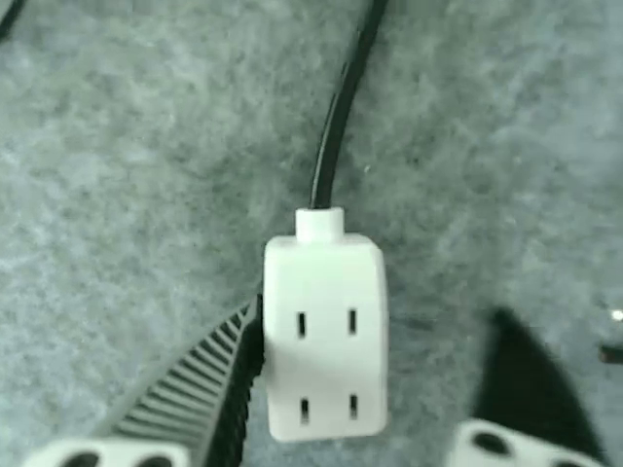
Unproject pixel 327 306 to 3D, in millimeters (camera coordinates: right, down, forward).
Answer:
(6, 17, 97)

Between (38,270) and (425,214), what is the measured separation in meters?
0.099

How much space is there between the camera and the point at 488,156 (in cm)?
10.1

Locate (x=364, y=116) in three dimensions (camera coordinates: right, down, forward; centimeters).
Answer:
(1.4, -2.5, 9.9)

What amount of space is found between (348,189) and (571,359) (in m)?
0.081

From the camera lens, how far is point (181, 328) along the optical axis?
0.396 feet

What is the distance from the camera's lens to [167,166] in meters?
0.103

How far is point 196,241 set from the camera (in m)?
0.111

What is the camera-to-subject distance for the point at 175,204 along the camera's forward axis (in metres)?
0.107

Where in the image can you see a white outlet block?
(324, 336)

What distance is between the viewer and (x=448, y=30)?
0.295 feet

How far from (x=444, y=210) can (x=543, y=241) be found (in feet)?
0.085

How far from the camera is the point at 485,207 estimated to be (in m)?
0.107

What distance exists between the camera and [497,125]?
0.320ft

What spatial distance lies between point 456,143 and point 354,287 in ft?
0.131
